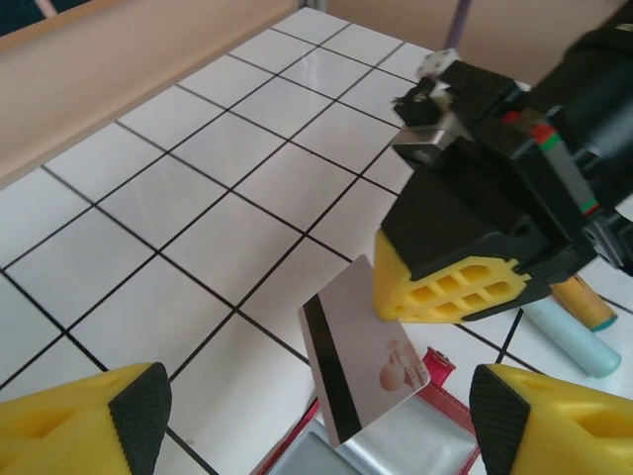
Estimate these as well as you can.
Looking at this photo, is the point at (x=168, y=19) or the card @ (x=361, y=360) farther from where the picture was taken? Use a full sentence.
In terms of distance to the camera, between the point at (x=168, y=19) and the card @ (x=361, y=360) the larger belongs to the point at (x=168, y=19).
Please report the distance between the lens and the point at (x=552, y=368). Use a full sentence.
Looking through the camera, the point at (x=552, y=368) is about 307 mm away.
Does the camera see the point at (x=326, y=400) from a shorter distance than the point at (x=551, y=207)? Yes or no?
no
How far away does the point at (x=446, y=252) sit from the point where this was shot? Use a full sentence.
The camera sees the point at (x=446, y=252) at a depth of 143 mm.
At what distance from the camera does the point at (x=567, y=210) appear? Use a full sentence.
From the viewpoint of this photo, the point at (x=567, y=210) is 130 mm away.
